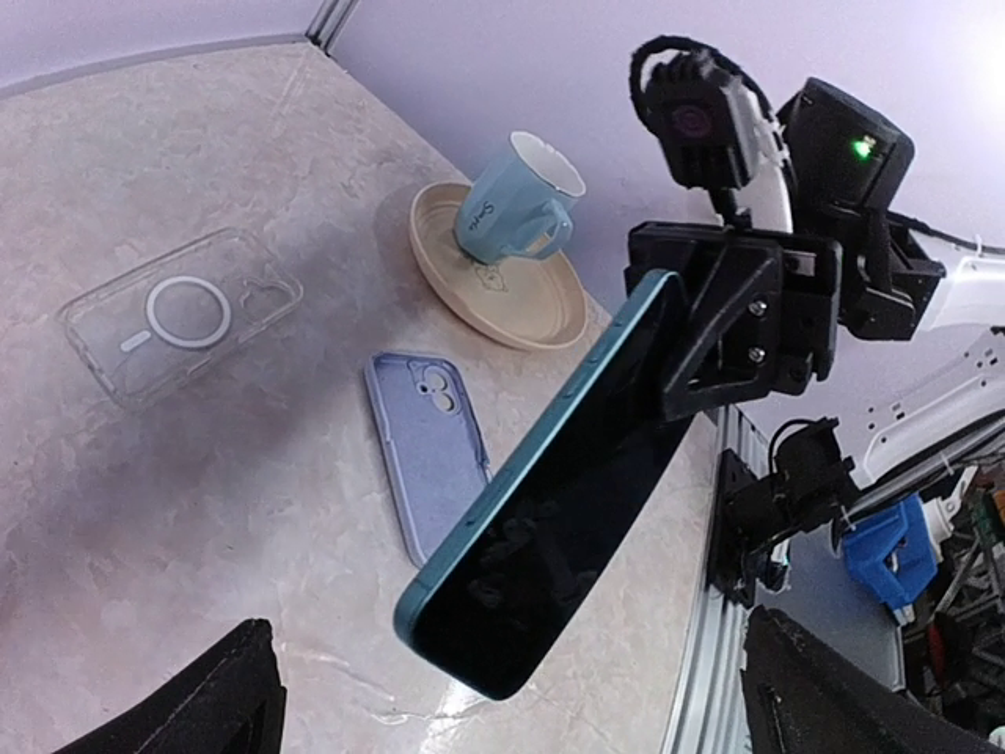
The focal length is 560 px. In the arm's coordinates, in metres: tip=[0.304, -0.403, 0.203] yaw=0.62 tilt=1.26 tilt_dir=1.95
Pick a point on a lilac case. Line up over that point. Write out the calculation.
Lilac case: pixel (431, 439)
Where the gripper would land: (269, 714)
Gap right in the picture ≈ 0.073 m
Gap up in the picture ≈ 0.189 m
Picture right, in the arm's axes = (cos(yaw), sin(yaw)) = (cos(0.62), sin(0.62)) = (0.814, 0.581)
Picture up, in the arm's axes = (-sin(yaw), cos(yaw)) = (-0.581, 0.814)
Move = gap right * picture right + gap up * picture up = 0.073 * (0.814, 0.581) + 0.189 * (-0.581, 0.814) = (-0.050, 0.196) m
Goal = tip + move = (0.304, -0.403) + (-0.050, 0.196) = (0.254, -0.207) m
Length of the move = sqrt((-0.050)^2 + 0.196^2) = 0.202 m
Already lined up (within 0.02 m)? 0.202 >= 0.02, so no
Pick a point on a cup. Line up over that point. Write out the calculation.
Cup: pixel (514, 211)
Where the gripper would land: (269, 714)
Gap right in the picture ≈ 0.091 m
Gap up in the picture ≈ 0.380 m
Picture right, in the arm's axes = (cos(yaw), sin(yaw)) = (cos(0.62), sin(0.62)) = (0.814, 0.581)
Picture up, in the arm's axes = (-sin(yaw), cos(yaw)) = (-0.581, 0.814)
Move = gap right * picture right + gap up * picture up = 0.091 * (0.814, 0.581) + 0.380 * (-0.581, 0.814) = (-0.147, 0.362) m
Goal = tip + move = (0.304, -0.403) + (-0.147, 0.362) = (0.157, -0.041) m
Length of the move = sqrt((-0.147)^2 + 0.362^2) = 0.391 m
Already lined up (within 0.02 m)? 0.391 >= 0.02, so no
